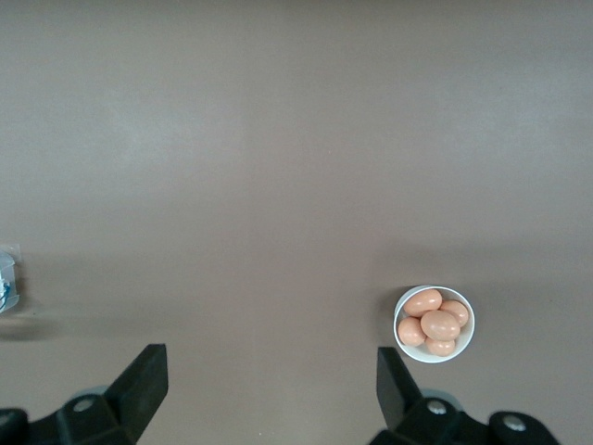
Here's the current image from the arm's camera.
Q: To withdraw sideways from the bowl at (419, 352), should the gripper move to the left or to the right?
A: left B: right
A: A
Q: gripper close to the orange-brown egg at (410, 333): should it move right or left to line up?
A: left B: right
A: B
